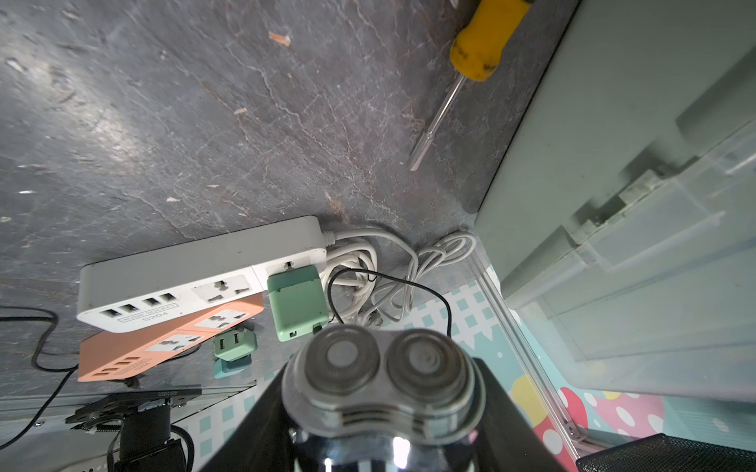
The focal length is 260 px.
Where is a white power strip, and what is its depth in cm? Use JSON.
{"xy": [138, 290], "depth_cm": 17.1}
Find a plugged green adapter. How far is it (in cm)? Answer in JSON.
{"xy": [295, 289], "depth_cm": 21.3}
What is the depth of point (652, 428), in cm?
46.2
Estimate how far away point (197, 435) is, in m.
0.686
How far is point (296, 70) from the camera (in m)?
0.129
